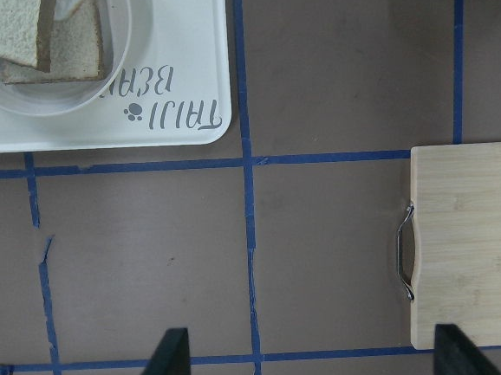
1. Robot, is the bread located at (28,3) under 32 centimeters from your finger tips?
nope
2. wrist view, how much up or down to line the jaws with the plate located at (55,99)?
13.2 centimeters up
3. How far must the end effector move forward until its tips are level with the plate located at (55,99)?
29.5 centimeters
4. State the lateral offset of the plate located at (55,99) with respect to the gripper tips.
26.1 centimeters left
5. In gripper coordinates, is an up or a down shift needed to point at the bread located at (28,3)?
up
